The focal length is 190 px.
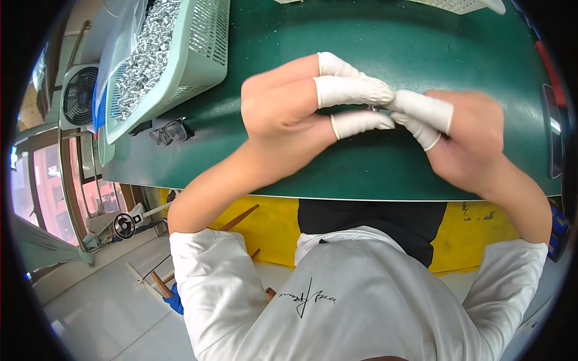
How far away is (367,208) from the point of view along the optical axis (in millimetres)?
434

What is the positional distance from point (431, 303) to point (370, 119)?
27.2 cm

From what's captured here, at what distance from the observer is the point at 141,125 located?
1.035 ft

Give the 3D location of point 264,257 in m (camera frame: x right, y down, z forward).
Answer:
(-0.256, 0.635, 1.419)

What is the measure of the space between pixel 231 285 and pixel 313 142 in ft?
0.746

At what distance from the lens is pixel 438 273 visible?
38.07 inches

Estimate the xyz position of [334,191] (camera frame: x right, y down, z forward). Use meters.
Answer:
(0.045, 0.013, 0.209)

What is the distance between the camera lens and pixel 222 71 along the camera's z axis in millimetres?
195

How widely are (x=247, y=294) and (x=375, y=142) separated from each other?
0.869 feet

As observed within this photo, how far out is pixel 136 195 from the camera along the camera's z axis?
1.561 metres

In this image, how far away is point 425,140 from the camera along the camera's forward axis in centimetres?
11.3

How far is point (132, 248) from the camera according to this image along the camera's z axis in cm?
143.7

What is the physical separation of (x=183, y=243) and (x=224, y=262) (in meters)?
0.072

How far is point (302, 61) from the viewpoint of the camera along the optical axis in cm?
9.8

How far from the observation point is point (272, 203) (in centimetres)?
125.7

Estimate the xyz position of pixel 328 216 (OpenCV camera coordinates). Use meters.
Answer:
(0.086, 0.092, 0.461)
